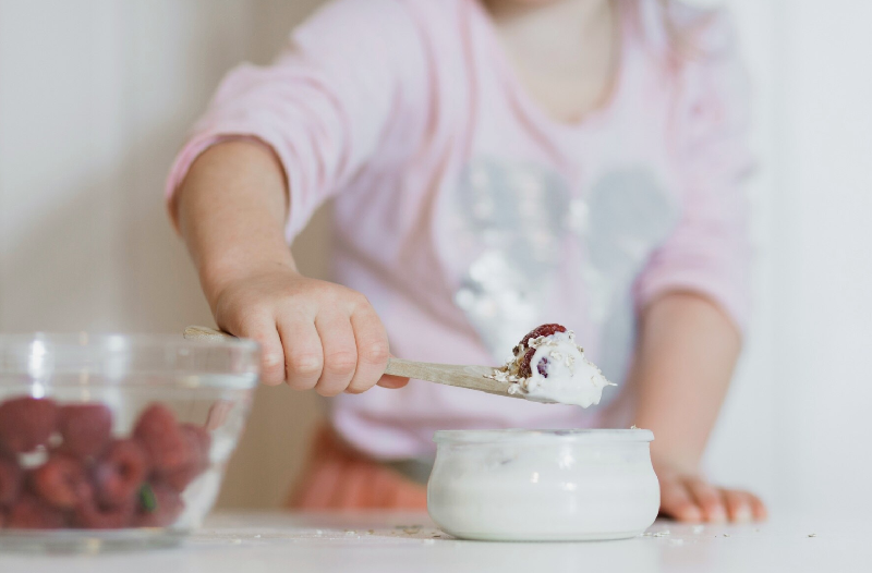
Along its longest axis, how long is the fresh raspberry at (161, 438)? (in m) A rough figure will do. It measures roughly 0.02 m.
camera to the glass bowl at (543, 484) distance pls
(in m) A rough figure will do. 0.53 m, roughly.
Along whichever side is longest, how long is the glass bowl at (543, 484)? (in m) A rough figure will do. Around 0.09 m, longest side.
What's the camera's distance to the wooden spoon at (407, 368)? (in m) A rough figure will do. Looks like 0.57 m.
